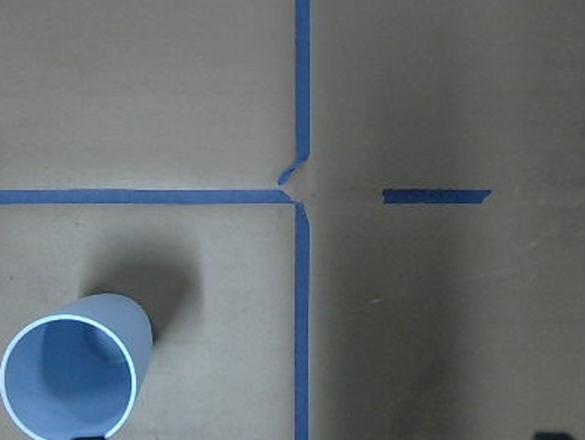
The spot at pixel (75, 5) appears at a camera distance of 46.5 cm.
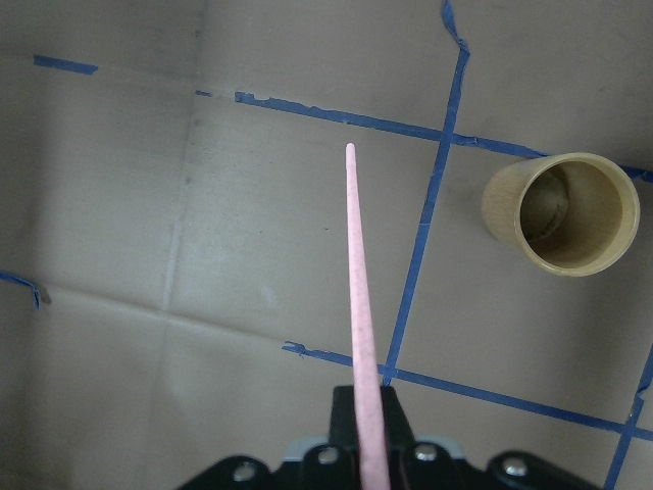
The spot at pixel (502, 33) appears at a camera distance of 42.5 cm.
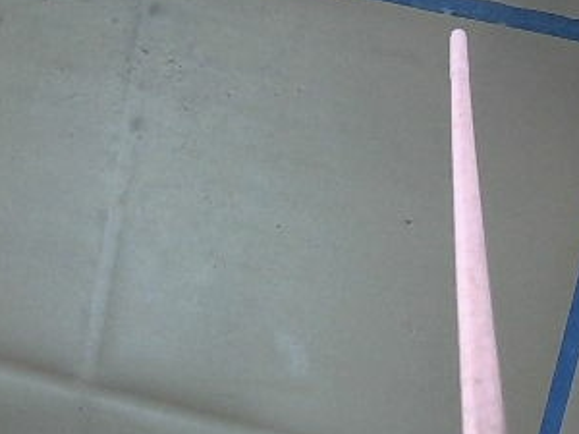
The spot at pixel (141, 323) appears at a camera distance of 49.3 cm.
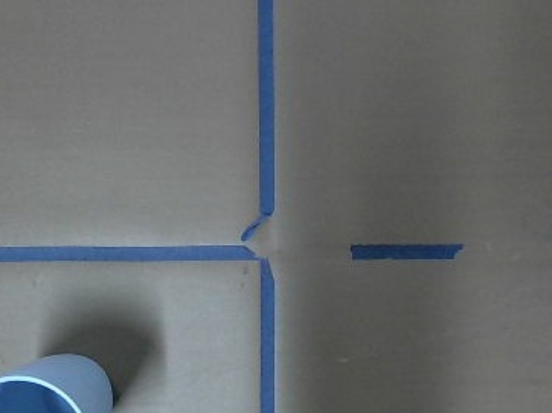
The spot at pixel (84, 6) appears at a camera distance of 46.8 cm.
